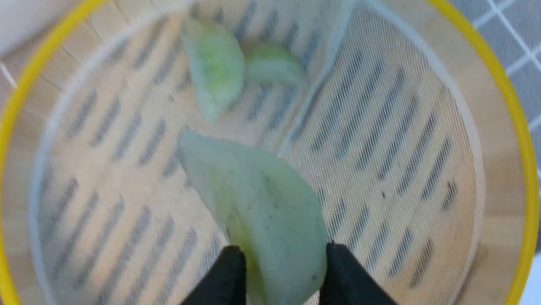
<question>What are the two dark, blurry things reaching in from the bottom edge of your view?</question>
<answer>Your gripper's fingers</answer>
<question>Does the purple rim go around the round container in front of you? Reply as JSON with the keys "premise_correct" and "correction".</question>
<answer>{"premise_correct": false, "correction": "The rim of the container is yellow, not purple."}</answer>
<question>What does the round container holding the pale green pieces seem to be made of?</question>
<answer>It seems to be made of plastic.</answer>
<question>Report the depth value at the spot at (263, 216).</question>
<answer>About 11.0 cm from the camera.</answer>
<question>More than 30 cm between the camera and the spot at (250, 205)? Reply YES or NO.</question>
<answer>NO.</answer>
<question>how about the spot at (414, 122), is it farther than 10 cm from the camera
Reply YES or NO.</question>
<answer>YES.</answer>
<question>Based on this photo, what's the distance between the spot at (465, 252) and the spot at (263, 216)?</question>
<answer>That's roughly 18.3 cm.</answer>
